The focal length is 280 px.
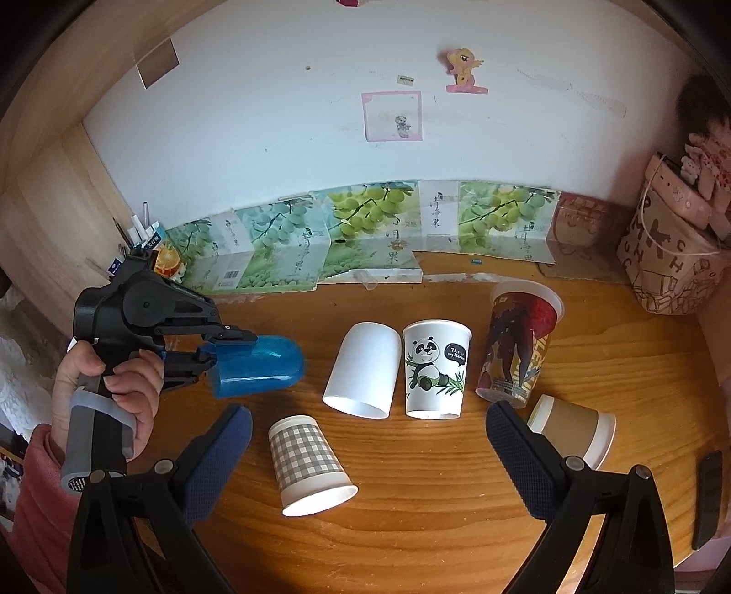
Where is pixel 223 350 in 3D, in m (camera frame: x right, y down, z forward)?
(-0.140, 0.027, 0.242)

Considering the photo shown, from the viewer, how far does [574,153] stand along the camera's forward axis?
0.831 feet

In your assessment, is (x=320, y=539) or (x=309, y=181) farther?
(x=309, y=181)

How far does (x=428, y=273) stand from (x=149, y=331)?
340mm

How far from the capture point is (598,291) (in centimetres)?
31.9

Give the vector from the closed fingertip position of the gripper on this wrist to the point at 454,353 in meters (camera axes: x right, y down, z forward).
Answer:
(0.076, -0.008, 0.119)

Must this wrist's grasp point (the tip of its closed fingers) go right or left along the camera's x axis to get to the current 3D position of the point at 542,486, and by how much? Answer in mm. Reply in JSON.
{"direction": "right", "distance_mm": 52}

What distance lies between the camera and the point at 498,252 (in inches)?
15.23

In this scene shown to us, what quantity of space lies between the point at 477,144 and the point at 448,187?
0.257ft

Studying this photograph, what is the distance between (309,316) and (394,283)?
12.4 centimetres

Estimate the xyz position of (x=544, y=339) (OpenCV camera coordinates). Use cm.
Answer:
(16.9, 1.7, 23.4)

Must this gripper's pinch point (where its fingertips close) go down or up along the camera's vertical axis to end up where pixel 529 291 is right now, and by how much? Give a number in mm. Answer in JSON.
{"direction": "up", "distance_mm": 67}

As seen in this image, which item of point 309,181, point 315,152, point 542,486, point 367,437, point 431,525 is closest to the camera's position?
point 542,486

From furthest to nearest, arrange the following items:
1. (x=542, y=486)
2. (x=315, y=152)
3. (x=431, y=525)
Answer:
(x=315, y=152) → (x=431, y=525) → (x=542, y=486)

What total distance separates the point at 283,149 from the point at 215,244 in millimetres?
259

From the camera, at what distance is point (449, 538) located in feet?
0.655

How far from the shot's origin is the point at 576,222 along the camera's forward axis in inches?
13.40

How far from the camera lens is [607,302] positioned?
1.004 feet

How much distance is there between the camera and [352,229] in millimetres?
436

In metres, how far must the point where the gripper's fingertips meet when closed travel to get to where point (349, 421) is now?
0.173

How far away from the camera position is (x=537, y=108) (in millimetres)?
222

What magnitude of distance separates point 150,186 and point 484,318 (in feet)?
1.977

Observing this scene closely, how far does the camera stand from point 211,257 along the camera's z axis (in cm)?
50.8

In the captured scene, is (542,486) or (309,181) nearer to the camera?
(542,486)

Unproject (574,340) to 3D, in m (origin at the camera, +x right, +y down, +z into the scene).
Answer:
(0.258, 0.023, 0.288)

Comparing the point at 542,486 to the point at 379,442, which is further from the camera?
the point at 379,442

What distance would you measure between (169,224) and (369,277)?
0.427 metres
